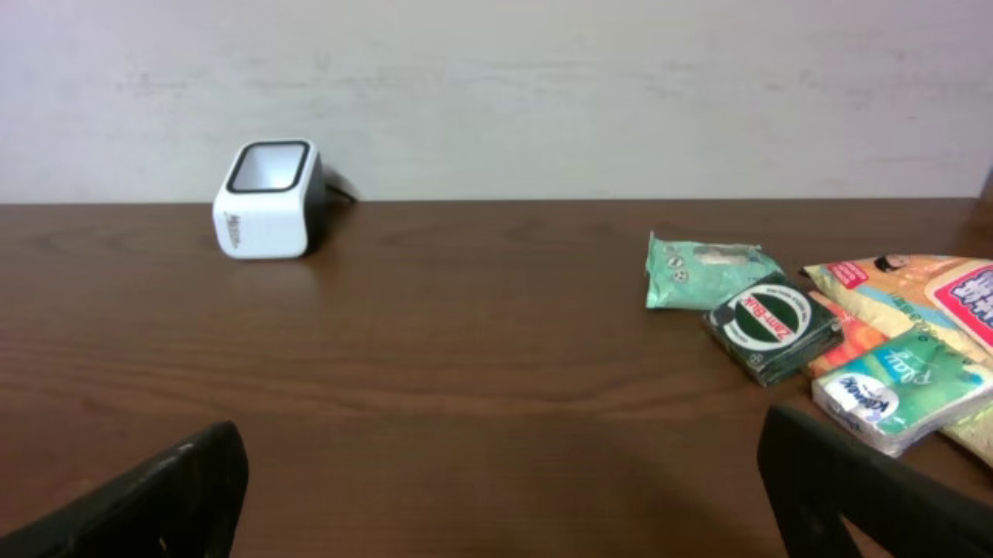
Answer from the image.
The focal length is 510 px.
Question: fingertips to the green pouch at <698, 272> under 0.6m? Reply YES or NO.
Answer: YES

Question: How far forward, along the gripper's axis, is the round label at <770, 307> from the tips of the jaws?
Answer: approximately 24.5cm

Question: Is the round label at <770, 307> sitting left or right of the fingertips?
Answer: right

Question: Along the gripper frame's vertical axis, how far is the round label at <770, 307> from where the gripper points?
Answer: down by 9.7cm

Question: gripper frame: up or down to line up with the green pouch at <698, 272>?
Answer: down

